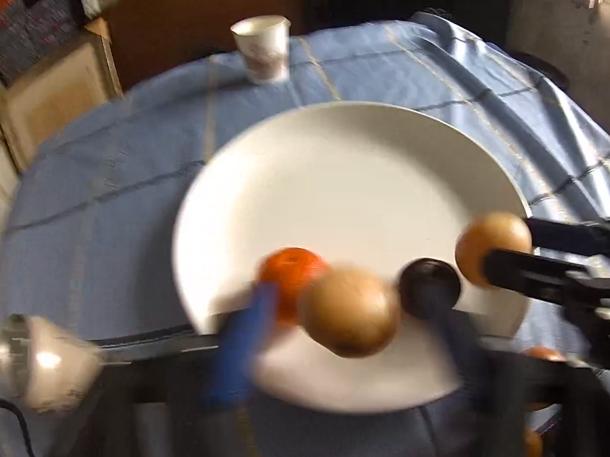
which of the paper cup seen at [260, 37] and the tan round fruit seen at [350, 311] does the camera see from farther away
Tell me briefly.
Probably the paper cup.
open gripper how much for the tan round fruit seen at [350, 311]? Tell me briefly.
Approximately 4.7 centimetres.
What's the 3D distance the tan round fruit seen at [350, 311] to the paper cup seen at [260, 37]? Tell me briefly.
Around 33.7 centimetres.
